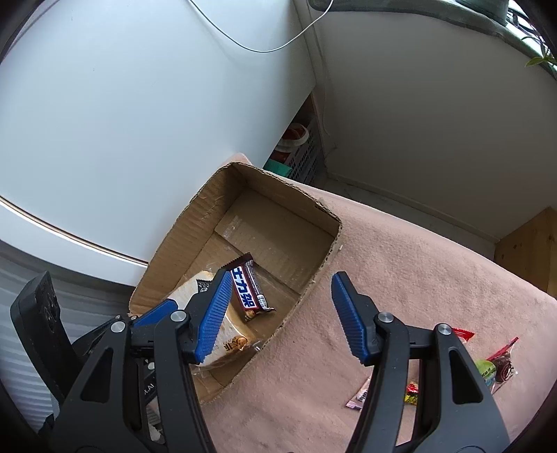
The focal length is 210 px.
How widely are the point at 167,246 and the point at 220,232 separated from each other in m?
0.076

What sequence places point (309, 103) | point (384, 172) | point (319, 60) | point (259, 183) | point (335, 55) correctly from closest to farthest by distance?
point (259, 183) < point (335, 55) < point (319, 60) < point (309, 103) < point (384, 172)

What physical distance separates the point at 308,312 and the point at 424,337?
0.573 feet

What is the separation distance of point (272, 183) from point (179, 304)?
186 millimetres

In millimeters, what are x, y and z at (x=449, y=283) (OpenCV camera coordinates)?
(197, 72, 184)

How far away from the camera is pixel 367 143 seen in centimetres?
68.2

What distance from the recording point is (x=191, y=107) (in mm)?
266

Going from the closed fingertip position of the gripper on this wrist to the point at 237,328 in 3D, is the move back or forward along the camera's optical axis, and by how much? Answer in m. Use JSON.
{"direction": "forward", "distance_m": 0.073}

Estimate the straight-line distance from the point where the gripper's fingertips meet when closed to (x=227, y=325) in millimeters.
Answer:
117

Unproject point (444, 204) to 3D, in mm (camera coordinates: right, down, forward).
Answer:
(699, -69, 713)

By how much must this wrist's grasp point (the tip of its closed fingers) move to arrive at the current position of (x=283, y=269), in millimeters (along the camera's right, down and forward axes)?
(3, 20, 117)

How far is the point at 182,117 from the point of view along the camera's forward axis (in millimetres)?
262

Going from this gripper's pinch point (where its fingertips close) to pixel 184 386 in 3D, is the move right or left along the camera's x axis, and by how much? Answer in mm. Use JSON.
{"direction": "left", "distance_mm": 28}

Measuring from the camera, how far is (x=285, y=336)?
222 millimetres

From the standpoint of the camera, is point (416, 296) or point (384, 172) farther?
point (384, 172)

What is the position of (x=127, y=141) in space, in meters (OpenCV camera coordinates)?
(-0.187, -0.098, 0.203)

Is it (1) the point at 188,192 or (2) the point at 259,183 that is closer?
(2) the point at 259,183

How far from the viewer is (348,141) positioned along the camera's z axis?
0.734m

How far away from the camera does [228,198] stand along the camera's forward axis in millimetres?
290

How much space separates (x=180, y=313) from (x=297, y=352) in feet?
0.613

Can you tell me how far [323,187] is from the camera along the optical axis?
40.56 inches

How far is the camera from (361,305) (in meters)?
0.083

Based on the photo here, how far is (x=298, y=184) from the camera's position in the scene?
11.85 inches

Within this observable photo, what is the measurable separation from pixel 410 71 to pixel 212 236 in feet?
1.816

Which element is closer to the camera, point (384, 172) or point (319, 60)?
point (319, 60)

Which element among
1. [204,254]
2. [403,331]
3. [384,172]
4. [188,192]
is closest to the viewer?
[403,331]

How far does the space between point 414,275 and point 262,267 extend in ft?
0.589
